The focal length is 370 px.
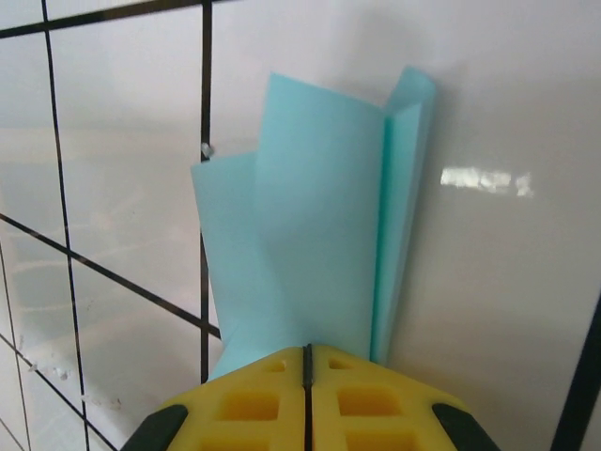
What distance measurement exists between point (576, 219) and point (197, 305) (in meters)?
0.108

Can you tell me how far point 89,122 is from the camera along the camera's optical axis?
0.147m

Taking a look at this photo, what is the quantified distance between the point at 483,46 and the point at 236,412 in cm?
8.1

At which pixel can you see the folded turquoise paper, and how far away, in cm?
[319,236], 8.4 cm

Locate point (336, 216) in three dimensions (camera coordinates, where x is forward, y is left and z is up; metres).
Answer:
(0.081, -0.008, 0.003)

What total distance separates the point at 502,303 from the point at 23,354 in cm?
30.1

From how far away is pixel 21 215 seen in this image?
20.9 cm

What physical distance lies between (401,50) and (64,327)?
21.6 cm

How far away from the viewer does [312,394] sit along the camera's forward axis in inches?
2.64

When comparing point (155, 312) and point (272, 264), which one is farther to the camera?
point (155, 312)

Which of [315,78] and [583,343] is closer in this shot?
[583,343]

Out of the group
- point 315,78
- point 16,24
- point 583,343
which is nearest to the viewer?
point 583,343

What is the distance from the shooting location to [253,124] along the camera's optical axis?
0.098m

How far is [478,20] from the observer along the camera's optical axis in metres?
0.064

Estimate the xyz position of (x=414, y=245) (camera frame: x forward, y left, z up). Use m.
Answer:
(0.078, -0.024, -0.003)

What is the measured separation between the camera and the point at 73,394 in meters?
0.211

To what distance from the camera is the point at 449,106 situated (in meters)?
0.070

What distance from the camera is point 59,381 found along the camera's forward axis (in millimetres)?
221
